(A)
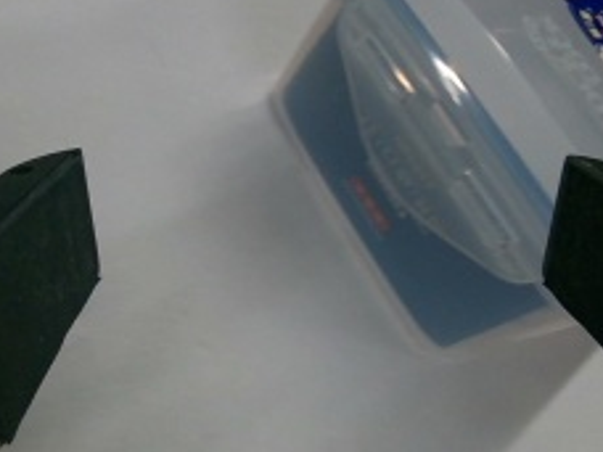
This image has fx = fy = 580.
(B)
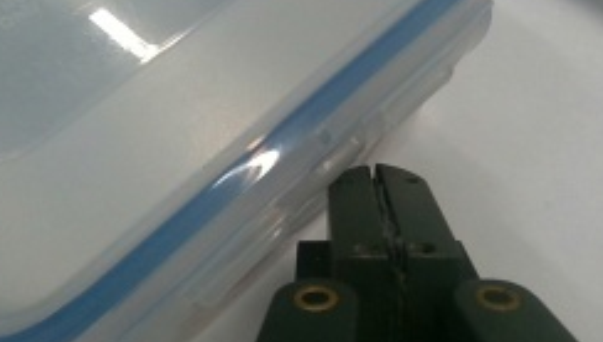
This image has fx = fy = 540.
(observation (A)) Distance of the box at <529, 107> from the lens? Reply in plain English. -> It's 15.2 centimeters away.
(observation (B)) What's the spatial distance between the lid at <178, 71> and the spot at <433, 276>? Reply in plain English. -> Straight line: 11.7 centimeters.
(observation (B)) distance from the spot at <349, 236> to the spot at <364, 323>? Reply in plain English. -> About 1.4 centimeters.
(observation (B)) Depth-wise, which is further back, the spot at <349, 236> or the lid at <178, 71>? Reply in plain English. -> The lid at <178, 71> is the more distant one.
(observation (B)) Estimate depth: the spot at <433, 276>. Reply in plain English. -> Somewhere near 7.8 centimeters.
